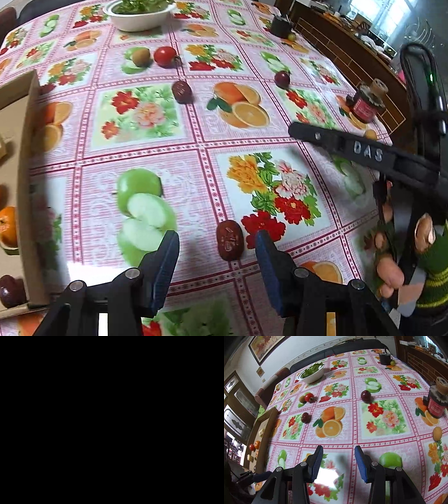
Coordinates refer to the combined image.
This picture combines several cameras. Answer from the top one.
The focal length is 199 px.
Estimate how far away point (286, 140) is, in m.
0.22
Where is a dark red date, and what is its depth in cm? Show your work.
Location: (230, 240)
Opposite edges: (228, 219), (231, 261)
Apparent span = √((231 − 228)² + (261 − 219)²) = 42 px
Actual span ≈ 3.1 cm
Depth = focal length × actual span / apparent span = 199 × 3.1 / 42 = 14.7 cm
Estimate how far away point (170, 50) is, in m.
0.23
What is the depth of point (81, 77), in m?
0.21
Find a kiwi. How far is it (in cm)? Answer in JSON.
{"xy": [140, 57], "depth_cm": 22.3}
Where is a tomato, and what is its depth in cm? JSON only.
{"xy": [165, 56], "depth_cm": 22.5}
